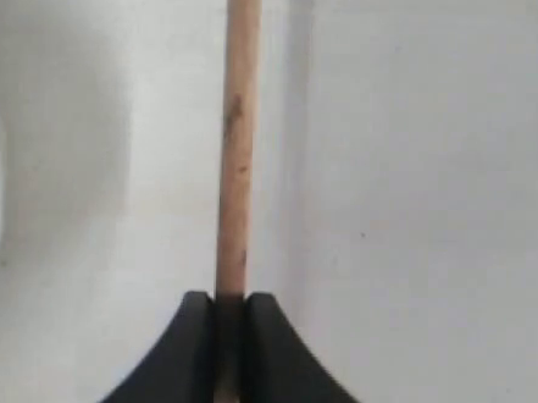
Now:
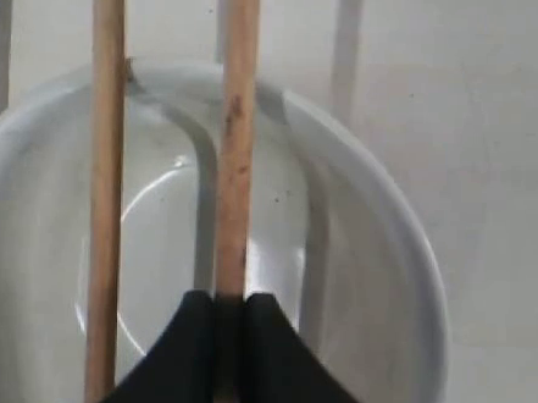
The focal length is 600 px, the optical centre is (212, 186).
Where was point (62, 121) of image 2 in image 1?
out of view
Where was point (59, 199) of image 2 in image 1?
out of view
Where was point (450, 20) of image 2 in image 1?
out of view
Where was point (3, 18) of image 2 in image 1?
out of view
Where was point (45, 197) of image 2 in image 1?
out of view
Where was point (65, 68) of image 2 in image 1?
out of view
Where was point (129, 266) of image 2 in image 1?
out of view
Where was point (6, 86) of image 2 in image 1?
out of view
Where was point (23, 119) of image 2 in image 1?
out of view
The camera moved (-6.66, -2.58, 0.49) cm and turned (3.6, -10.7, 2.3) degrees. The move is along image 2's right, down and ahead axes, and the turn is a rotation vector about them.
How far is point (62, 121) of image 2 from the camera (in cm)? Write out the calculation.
Same point in image 1: out of view, so can't triangulate
Estimated depth ≈ 15.0 cm
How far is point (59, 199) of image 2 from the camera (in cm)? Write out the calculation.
Same point in image 1: out of view, so can't triangulate
Estimated depth ≈ 17.5 cm
